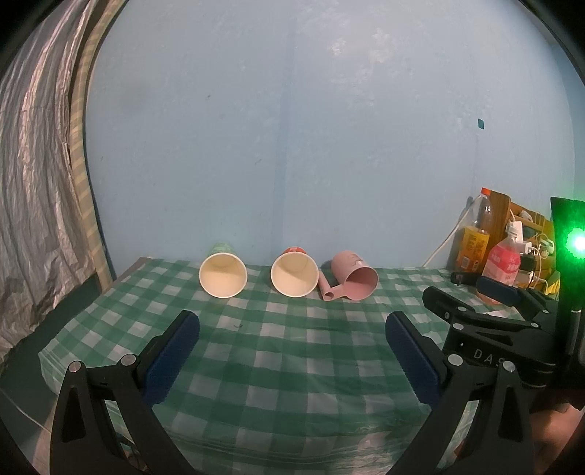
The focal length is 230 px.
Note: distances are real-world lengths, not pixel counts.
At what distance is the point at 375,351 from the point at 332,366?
73 mm

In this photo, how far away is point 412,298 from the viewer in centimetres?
42.8

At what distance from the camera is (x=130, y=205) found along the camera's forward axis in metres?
0.456

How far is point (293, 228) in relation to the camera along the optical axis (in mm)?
508

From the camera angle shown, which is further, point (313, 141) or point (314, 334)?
point (313, 141)

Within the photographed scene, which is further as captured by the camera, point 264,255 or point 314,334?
point 264,255

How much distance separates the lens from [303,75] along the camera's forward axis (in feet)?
1.245

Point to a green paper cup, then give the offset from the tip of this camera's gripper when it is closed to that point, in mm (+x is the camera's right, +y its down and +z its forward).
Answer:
(223, 275), offset (-132, 22, 292)

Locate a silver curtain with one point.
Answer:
(33,183)

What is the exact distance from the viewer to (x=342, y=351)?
11.44 inches

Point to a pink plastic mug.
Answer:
(354, 280)

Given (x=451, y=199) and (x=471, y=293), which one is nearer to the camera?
(x=471, y=293)

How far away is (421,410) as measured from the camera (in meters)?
0.183

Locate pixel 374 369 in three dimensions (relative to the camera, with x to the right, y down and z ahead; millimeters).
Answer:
(112, 168, 257)

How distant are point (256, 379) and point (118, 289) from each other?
33.9 cm

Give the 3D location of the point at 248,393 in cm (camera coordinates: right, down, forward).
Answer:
(-4.9, 17.0, 21.5)

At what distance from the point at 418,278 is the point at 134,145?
0.788 m

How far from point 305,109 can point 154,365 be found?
488 mm

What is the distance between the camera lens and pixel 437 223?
1.726 feet

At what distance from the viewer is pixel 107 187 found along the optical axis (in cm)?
43.1

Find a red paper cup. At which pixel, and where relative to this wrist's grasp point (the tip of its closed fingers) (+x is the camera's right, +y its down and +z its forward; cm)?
[294,274], offset (0.6, 2.1, 30.8)
